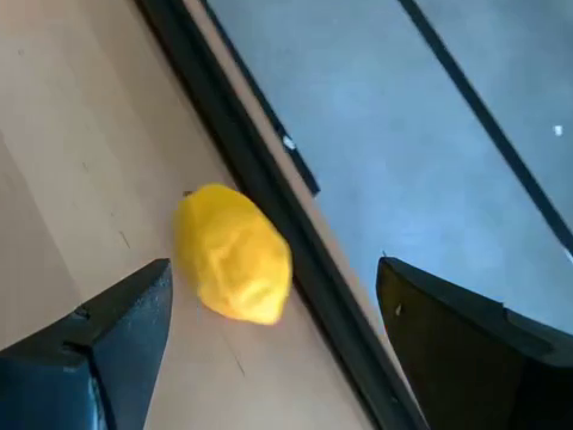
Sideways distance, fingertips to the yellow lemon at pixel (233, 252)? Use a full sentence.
The lateral shift required before the jaws line up with the yellow lemon at pixel (233, 252) is 1.1 cm left.

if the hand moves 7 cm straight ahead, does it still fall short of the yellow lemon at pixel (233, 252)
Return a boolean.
false

